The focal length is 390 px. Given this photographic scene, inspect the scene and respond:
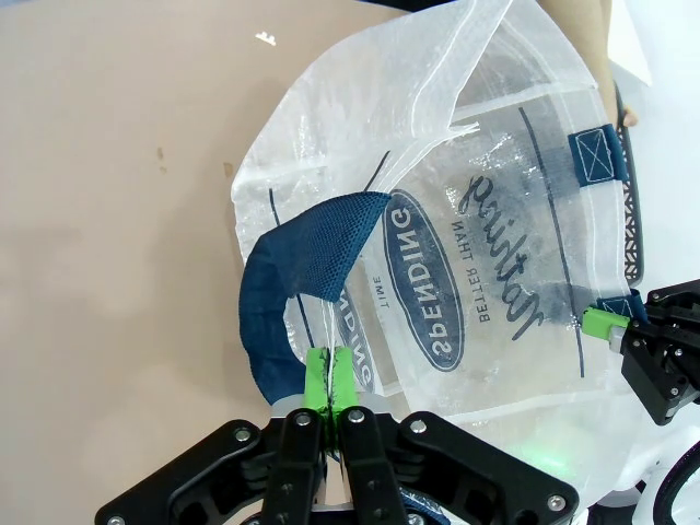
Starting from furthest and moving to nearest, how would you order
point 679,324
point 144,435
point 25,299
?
point 144,435 → point 25,299 → point 679,324

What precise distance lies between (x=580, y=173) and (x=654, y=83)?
1.321m

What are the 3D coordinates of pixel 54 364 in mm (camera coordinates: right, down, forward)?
(-237, 64, 240)

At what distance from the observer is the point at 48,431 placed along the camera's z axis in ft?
0.765

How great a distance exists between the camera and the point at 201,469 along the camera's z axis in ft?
0.281

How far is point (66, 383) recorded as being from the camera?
0.245 m

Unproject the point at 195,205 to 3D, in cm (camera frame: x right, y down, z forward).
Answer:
(-13.3, -6.4, 30.1)

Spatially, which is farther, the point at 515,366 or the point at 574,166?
the point at 515,366

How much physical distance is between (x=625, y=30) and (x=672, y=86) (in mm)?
255

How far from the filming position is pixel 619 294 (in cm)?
18.9

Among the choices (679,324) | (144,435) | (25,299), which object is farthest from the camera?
(144,435)

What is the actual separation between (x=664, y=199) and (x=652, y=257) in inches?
8.01

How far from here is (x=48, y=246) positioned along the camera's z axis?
23.9cm

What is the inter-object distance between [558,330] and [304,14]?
37.8 centimetres

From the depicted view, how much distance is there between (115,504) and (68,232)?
26.1 centimetres

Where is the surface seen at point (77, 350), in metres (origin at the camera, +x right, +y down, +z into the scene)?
(-0.219, 0.053, 0.251)

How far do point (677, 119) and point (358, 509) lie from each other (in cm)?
146.3

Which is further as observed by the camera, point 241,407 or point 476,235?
point 241,407

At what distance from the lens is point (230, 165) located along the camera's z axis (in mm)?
315

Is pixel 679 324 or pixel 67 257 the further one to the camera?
pixel 67 257

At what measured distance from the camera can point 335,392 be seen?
122 millimetres

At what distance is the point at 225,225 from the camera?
12.38 inches

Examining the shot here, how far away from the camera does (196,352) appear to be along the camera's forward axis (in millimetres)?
302
